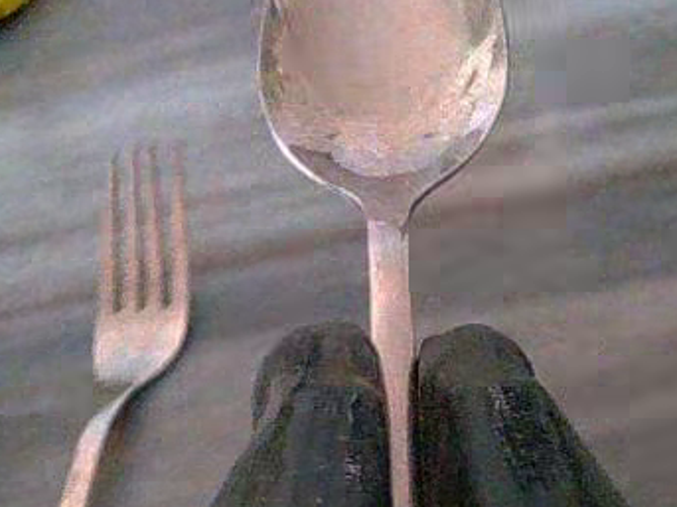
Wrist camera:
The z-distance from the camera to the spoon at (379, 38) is 13 cm.
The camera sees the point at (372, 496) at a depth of 7 cm.
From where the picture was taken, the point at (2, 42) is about 36 cm away.
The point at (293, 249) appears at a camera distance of 20 cm.
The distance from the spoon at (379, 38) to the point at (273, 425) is 8 cm.
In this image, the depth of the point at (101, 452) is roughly 16 cm.
